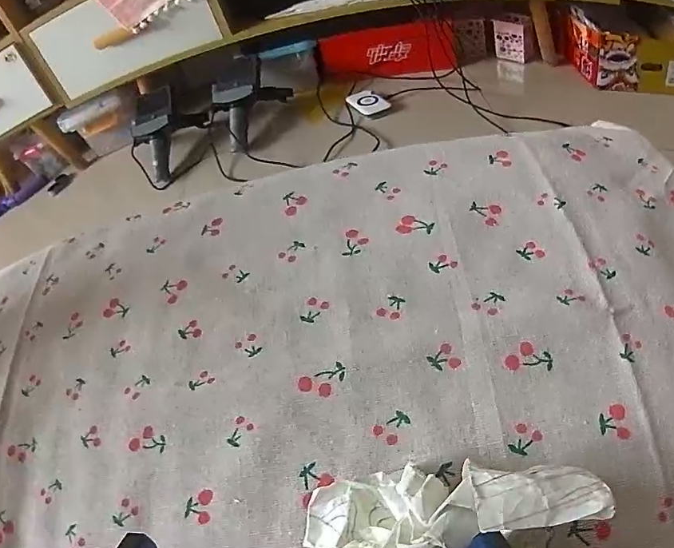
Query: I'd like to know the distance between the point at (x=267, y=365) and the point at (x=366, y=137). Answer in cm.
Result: 73.4 centimetres.
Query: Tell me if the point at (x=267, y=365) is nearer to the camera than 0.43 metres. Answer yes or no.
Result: Yes.
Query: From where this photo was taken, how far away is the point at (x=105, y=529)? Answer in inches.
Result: 6.4 inches.
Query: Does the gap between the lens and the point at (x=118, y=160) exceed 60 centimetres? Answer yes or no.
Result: Yes.
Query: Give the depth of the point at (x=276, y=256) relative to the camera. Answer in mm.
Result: 239 millimetres.
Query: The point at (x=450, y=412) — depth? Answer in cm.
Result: 16.8 centimetres.
